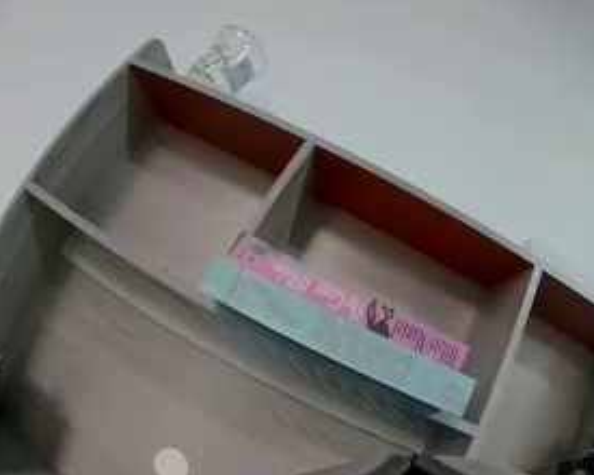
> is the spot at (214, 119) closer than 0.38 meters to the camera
No
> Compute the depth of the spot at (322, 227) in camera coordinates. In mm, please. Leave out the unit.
486
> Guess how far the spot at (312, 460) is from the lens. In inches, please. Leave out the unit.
14.4
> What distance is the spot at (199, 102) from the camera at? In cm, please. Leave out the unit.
45.7
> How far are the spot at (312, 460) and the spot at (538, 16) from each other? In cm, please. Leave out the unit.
120.7
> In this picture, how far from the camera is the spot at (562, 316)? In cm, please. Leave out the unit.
35.4
